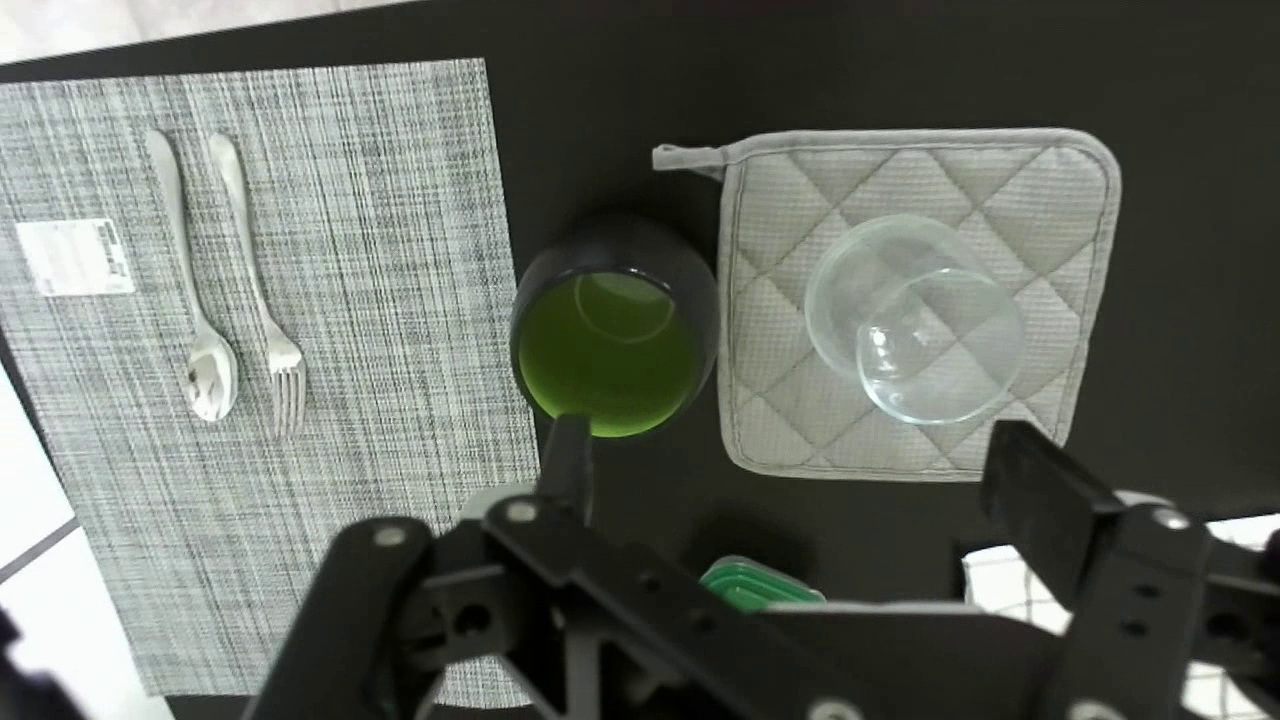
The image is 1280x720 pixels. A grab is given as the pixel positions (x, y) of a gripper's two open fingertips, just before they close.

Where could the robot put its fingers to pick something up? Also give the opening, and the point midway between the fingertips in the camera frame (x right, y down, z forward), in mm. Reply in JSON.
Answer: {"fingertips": [[179, 374], [256, 378]], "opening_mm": 50, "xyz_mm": [-267, 9, 459]}

